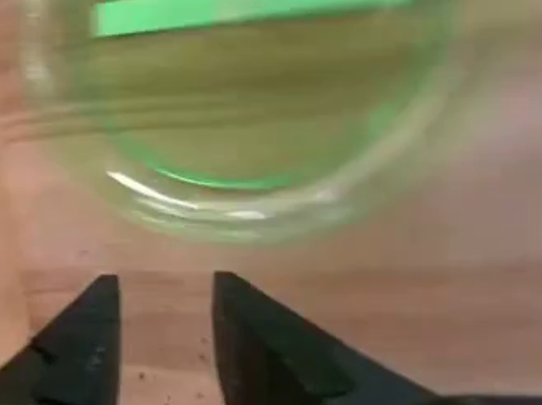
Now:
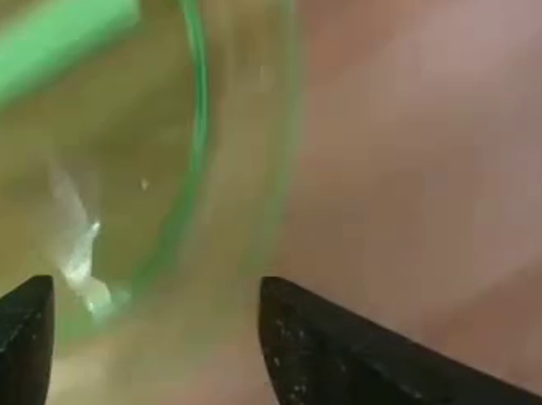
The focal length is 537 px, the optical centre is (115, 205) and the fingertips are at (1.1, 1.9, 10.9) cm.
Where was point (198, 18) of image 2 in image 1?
[447, 17]
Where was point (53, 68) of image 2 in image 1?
[323, 11]
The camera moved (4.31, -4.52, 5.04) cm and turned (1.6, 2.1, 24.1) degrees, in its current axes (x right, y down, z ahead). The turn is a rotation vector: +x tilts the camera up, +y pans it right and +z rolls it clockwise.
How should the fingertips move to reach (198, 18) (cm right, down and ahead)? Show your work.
Same point in image 1: (447, 17)
Lens distortion: small
Without the rotation = (447, 17) rotated by (-1.6, -2.1, -24.1) degrees = (319, -75)
Shift in x = 319 - 198 = 121 px
Pixels from centre = 319 - 115 = 204 px
Depth = (focal length · move right - pixels from centre · move ahead) / shift = (537 · 4.31 - 204 · 5.04) / 121 = (2314.47 - 1028.16) / 121 = 1286.31 / 121 = 10.6 cm
Right of the camera = (x - centre x) · depth / focal length = (198 - 115) · 10.6 / 537 = 1.6 cm
Down from the camera = (y - centre y) · depth / focal length = (18 - 205) · 10.6 / 537 = -3.7 cm
Offset = (right, down, depth) - fingertips = (1.6, -3.7, 10.6) - (1.1, 1.9, 10.9) = (0.5, -5.6, -0.3) cm
Between the fingers? no
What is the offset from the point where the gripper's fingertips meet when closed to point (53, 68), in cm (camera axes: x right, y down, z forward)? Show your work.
Same point in image 1: (323, 11)
Lens distortion: small
Without the rotation = (323, 11) rotated by (-1.6, -2.1, -24.1) degrees = (207, -33)
Shift in x = 207 - 53 = 154 px
Pixels from centre = 207 - 115 = 92 px
Depth = (focal length · move right - pixels from centre · move ahead) / shift = (537 · 4.31 - 92 · 5.04) / 154 = (2314.47 - 463.68) / 154 = 1850.79 / 154 = 12.0 cm
Right of the camera = (x - centre x) · depth / focal length = (53 - 115) · 12.0 / 537 = -1.4 cm
Down from the camera = (y - centre y) · depth / focal length = (68 - 205) · 12.0 / 537 = -3.1 cm
Offset = (right, down, depth) - fingertips = (-1.4, -3.1, 12.0) - (1.1, 1.9, 10.9) = (-2.5, -5.0, 1.1) cm
Between the fingers? no
